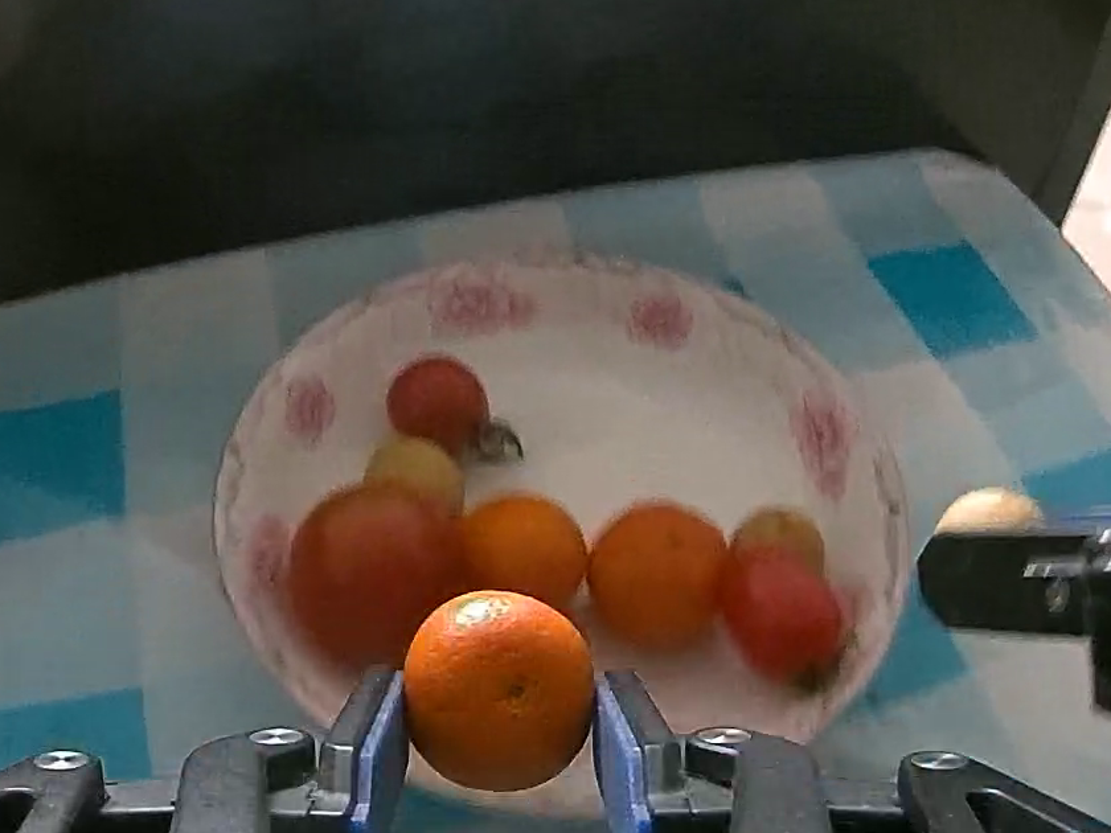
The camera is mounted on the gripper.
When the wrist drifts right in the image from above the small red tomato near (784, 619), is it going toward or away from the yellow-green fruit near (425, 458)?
away from
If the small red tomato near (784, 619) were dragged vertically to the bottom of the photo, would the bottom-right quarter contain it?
yes
